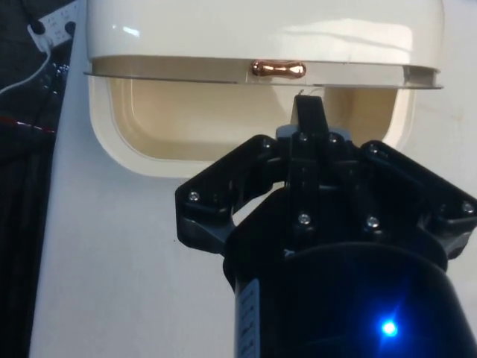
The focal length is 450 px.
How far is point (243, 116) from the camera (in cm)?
63.2
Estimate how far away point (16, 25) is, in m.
1.326
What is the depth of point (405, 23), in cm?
36.7
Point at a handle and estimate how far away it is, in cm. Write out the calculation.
Pixel: (276, 70)
Edge pixels: (250, 68), (305, 70)
Span in pixels = √((305 − 250)² + (70 − 68)²) = 55 px
Physical span ≈ 4.4 cm
Depth = focal length × physical span ÷ span in pixels = 450 × 4.4 ÷ 55 = 36.0 cm
